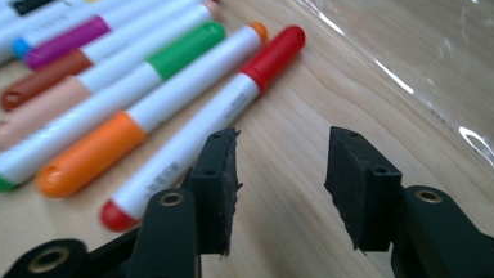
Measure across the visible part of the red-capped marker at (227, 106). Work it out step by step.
Real span ≈ 13.7 cm
Edge pixels: (107, 227), (302, 31)
Apparent span = √((302 - 107)² + (227 - 31)²) = 276 px
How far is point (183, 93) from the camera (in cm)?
14.2
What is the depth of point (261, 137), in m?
0.139
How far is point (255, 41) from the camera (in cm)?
15.9
